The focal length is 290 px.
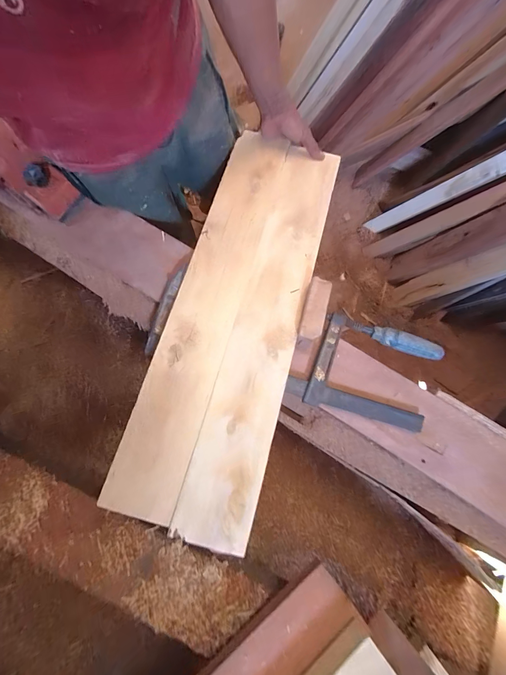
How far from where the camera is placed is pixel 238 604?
0.450m

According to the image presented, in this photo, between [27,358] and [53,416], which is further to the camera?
[27,358]

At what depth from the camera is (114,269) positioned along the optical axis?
1.879 ft

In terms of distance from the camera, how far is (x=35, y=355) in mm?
752

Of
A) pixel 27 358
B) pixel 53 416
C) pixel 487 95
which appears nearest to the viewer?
pixel 53 416

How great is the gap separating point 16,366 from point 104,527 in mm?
505

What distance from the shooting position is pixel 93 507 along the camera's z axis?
48.9 centimetres

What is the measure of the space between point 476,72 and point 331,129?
518mm

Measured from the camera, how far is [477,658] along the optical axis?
0.630 meters

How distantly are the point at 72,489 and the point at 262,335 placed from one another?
41.3cm

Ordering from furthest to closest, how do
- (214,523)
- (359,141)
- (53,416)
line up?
(359,141), (53,416), (214,523)

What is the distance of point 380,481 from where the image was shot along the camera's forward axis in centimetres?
57.7

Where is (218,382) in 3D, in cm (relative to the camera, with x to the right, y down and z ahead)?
(-5.5, 7.2, 46.8)

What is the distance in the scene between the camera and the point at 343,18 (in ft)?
2.853

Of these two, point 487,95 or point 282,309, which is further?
point 487,95

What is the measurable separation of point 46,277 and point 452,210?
54.15 inches

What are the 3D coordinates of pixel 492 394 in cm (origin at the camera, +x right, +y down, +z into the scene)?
(83.1, 19.8, 101.5)

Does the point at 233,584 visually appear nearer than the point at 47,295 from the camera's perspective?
Yes

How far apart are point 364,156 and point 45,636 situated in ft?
6.700

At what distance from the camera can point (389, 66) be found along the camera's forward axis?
0.929 metres

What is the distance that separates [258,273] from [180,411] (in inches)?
10.74

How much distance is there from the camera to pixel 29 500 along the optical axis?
1.555ft

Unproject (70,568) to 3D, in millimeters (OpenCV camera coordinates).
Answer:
(-287, 363, 460)
